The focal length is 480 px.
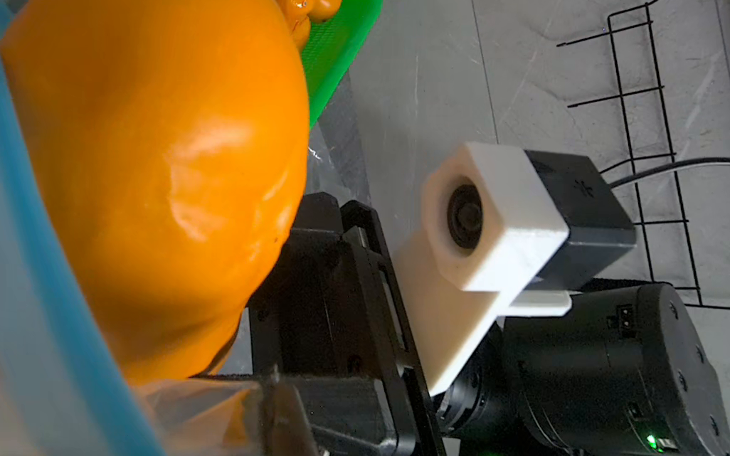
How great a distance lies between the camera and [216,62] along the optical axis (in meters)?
0.07

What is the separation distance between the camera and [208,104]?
74 millimetres

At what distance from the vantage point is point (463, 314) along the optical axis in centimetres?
17.2

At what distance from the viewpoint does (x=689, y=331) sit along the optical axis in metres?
0.22

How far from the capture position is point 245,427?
0.08 m

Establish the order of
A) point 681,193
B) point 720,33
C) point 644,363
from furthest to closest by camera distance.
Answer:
point 681,193 > point 720,33 > point 644,363

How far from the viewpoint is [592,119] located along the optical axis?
0.69 metres

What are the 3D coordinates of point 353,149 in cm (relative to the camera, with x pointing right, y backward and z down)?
(-2.2, -72.9, -11.4)

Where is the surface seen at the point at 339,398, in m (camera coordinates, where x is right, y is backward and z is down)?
(-0.009, -0.138, 0.042)

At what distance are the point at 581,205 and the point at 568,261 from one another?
0.02 metres

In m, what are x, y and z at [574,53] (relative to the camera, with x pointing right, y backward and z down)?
(0.269, -0.676, -0.220)

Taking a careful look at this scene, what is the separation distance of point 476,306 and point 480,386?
66 mm

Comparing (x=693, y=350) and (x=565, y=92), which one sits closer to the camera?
(x=693, y=350)

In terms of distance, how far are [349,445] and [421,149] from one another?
2.279 ft

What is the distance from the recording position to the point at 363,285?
168mm

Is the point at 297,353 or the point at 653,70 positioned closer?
the point at 297,353

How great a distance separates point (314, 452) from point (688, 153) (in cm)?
69.7

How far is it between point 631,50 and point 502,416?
1.874 ft

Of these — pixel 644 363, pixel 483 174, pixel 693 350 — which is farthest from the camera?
pixel 693 350

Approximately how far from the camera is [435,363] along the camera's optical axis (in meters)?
0.18

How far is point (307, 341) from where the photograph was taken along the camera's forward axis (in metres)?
0.16

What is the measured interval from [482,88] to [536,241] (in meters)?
0.64

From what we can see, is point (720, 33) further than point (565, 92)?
No
